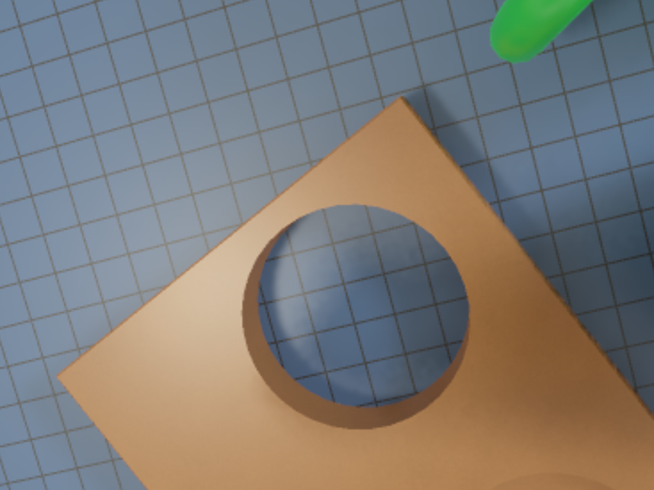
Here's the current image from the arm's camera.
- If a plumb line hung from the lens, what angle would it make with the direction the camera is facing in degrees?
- 12°
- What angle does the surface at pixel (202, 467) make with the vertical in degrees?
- 90°
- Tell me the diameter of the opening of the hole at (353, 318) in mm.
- 51 mm
